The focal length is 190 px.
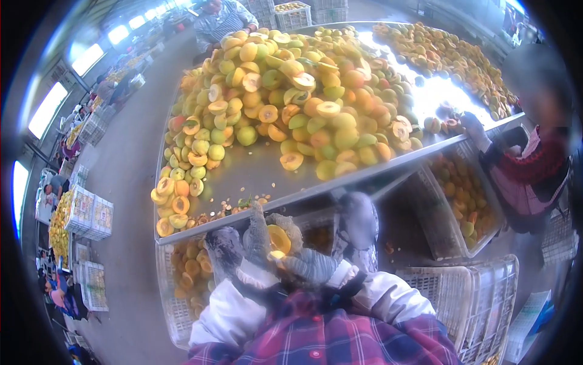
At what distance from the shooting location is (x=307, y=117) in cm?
50.6

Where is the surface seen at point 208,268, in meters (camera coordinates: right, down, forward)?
(-0.364, 0.315, 0.631)

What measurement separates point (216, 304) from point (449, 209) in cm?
77.2

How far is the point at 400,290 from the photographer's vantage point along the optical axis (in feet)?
0.906

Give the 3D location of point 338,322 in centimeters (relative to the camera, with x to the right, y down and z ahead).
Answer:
(6.4, 22.2, 24.8)

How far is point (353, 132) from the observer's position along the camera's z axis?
46.0cm

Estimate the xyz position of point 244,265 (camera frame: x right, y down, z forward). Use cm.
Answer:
(-10.0, 13.7, 30.4)

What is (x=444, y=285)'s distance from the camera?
595 millimetres

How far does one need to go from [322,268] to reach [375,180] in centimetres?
38.1

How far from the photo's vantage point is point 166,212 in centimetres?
48.7

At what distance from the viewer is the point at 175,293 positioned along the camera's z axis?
601 millimetres

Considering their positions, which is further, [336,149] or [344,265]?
[336,149]

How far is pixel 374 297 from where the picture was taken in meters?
0.281

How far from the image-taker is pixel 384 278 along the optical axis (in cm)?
28.9

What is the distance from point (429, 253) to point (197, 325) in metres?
0.984

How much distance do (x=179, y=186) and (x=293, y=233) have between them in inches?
17.82

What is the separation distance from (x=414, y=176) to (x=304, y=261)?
678 mm

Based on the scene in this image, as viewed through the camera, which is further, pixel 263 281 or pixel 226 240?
pixel 226 240

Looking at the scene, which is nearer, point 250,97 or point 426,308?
point 426,308

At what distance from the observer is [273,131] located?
1.726 ft

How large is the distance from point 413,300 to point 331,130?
0.440 metres
